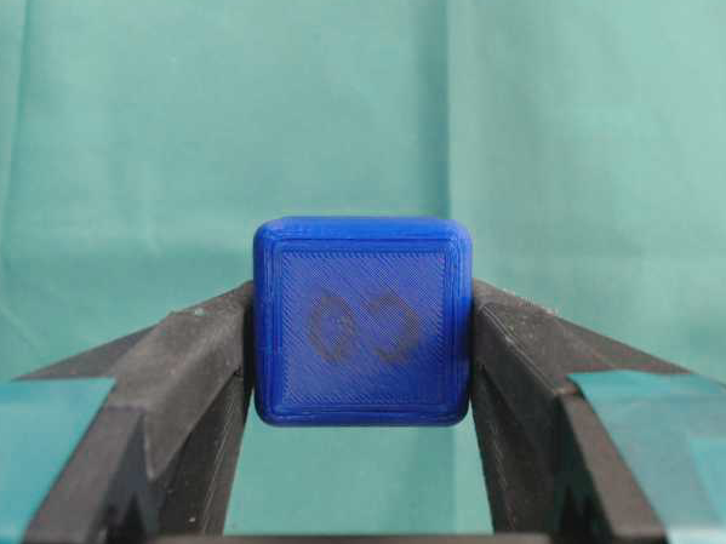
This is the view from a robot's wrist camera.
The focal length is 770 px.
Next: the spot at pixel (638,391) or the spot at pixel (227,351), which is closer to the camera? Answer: The spot at pixel (638,391)
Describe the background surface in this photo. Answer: A green, cloth-like surface with creases
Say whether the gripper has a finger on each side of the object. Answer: Yes, one on each side.
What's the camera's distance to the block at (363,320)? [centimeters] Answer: Around 14.6 centimetres
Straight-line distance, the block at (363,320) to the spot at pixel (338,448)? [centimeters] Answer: Around 28.3 centimetres
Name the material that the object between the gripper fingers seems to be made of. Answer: 3D-printed plastic
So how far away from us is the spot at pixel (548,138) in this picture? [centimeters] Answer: Around 45.3 centimetres
